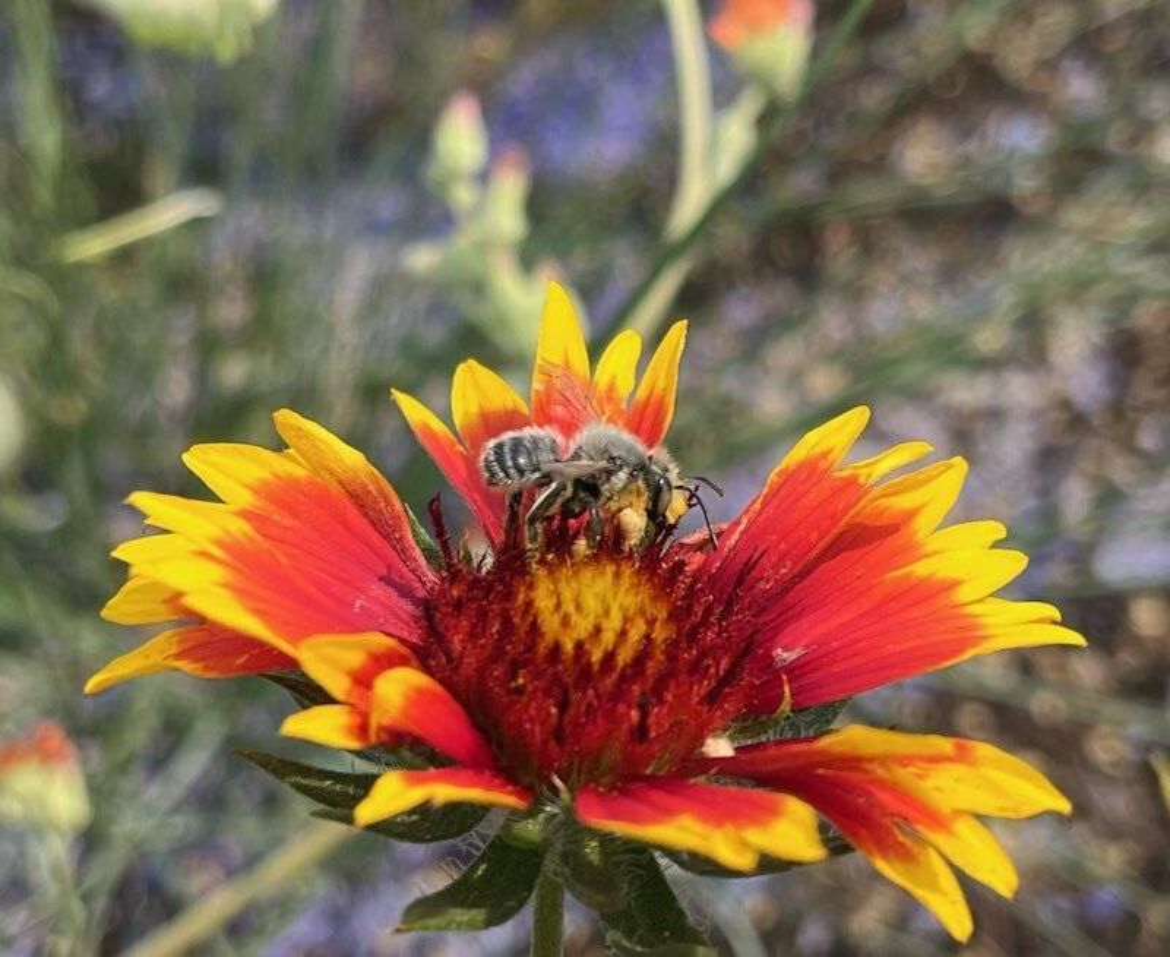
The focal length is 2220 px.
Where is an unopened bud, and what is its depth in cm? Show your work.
Location: (458, 149)
Opposite edges: (455, 209), (464, 89)
Span in pixels = sqrt((464 - 455)^2 + (209 - 89)^2) = 120 px
Real span: about 1.1 cm
Distance = focal length * real span / span in pixels = 2220 * 1.1 / 120 = 20.4 cm
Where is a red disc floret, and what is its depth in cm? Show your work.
Location: (588, 662)
Opposite edges: (424, 641), (749, 682)
Span in pixels = sqrt((749 - 424)^2 + (682 - 641)^2) = 328 px
Real span: about 1.9 cm
Distance = focal length * real span / span in pixels = 2220 * 1.9 / 328 = 12.9 cm
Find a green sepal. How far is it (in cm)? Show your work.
Location: (356, 789)
Opposite edges: (239, 754), (473, 827)
Span in pixels = sqrt((473 - 239)^2 + (827 - 754)^2) = 245 px
Real span: about 1.3 cm
Distance = focal length * real span / span in pixels = 2220 * 1.3 / 245 = 11.8 cm
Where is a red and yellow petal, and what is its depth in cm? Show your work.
Location: (907, 805)
Opposite edges: (696, 764), (1068, 811)
Span in pixels = sqrt((1068 - 696)^2 + (811 - 764)^2) = 375 px
Real span: about 1.9 cm
Distance = focal length * real span / span in pixels = 2220 * 1.9 / 375 = 11.2 cm
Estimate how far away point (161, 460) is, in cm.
28.0
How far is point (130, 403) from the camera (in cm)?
27.6
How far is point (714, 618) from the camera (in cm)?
13.9
